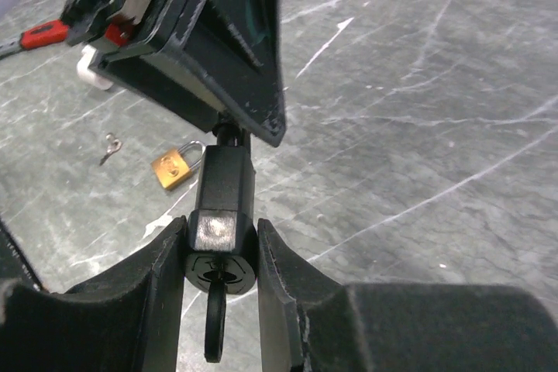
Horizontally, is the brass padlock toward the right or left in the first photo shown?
left
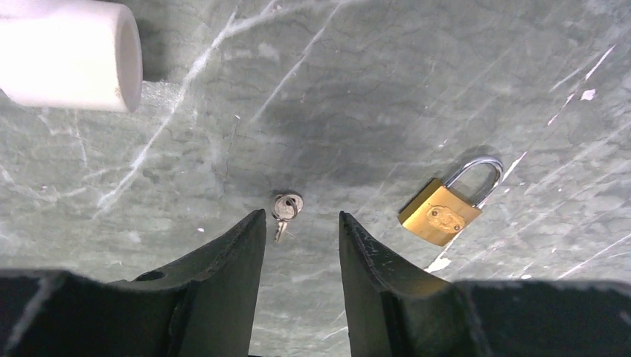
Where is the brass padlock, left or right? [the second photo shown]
right
